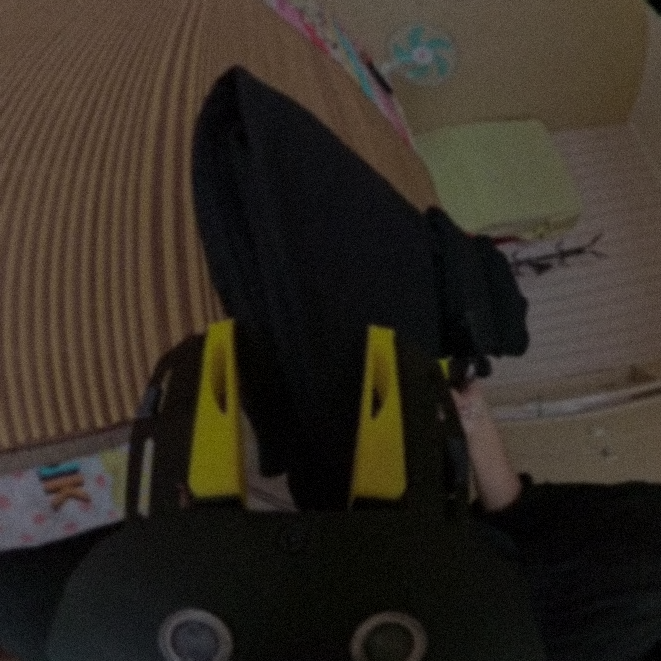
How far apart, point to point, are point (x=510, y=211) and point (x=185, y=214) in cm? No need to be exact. 237
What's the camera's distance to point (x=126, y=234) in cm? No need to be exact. 13
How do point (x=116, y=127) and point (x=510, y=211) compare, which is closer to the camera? point (x=116, y=127)
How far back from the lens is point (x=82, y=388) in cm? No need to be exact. 9
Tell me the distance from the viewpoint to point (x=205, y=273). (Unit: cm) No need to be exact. 17
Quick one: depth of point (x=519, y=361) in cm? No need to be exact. 223
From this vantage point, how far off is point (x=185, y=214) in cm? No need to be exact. 17
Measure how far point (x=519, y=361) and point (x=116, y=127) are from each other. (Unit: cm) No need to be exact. 293
